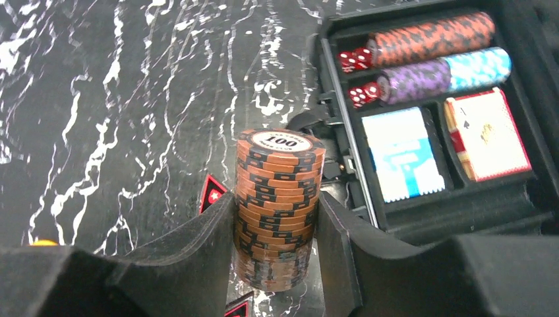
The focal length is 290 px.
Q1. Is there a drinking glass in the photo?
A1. No, there is no drinking glass in view.

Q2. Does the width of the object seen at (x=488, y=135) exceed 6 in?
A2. no

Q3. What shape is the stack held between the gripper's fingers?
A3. It is a cylinder.

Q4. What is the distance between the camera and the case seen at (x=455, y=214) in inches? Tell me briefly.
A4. Approximately 12.2 in.

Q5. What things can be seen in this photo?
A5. Poker chips, card decks, red dice, a black case, gripper fingers

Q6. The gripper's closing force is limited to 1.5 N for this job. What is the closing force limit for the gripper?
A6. The closing force limit is 1.5 N.

